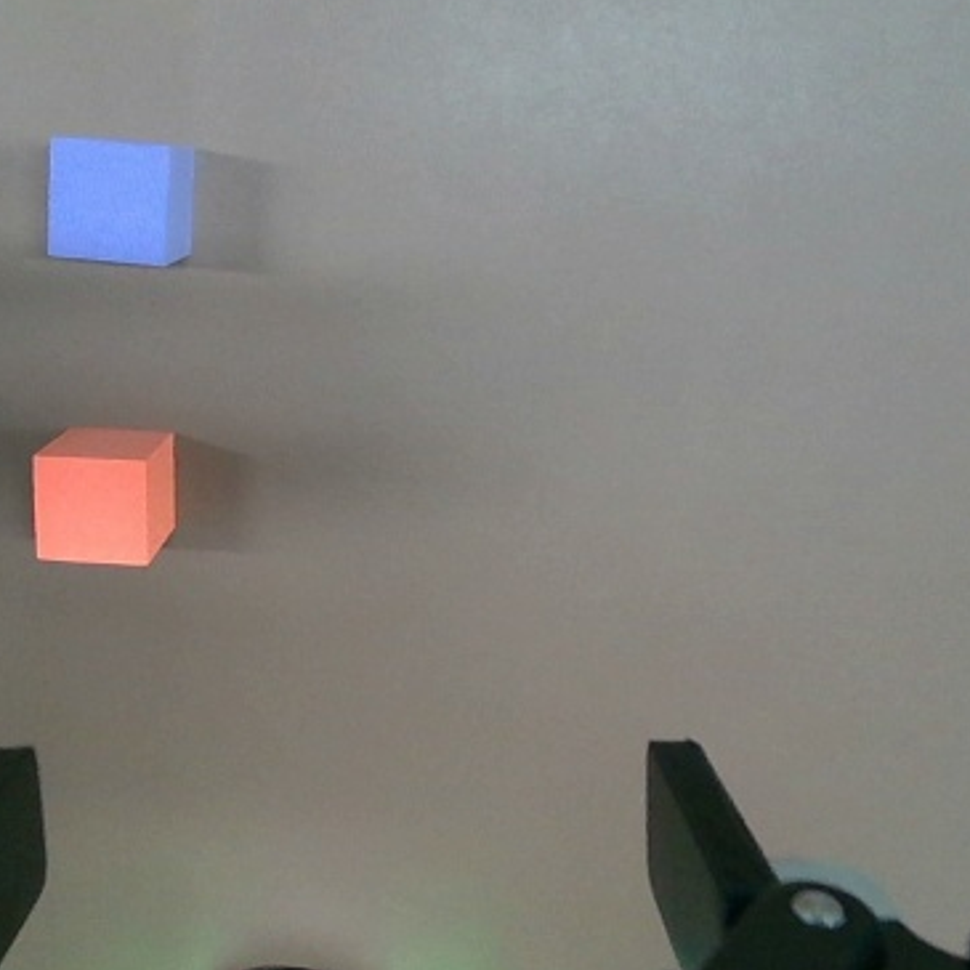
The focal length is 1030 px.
### Side of the orange block located at [104, 495] with respect to the end effector: left or right?
(A) left
(B) right
A

### Compute the up-down displacement of the purple block located at [120, 197] from the gripper's pointing axis in the tool frame.
(A) up: 11.3cm
(B) down: 11.3cm
A

### How far past the fingertips, in the pointing direction, is the purple block located at [120, 197]?
(A) 36.4cm
(B) 69.8cm
A

### Robot, how far forward along the approach axis is the orange block located at [104, 495] from your fingertips?
(A) 38.3cm
(B) 76.9cm
A

### The purple block located at [120, 197], left of the hand or right of it?
(A) right
(B) left
B

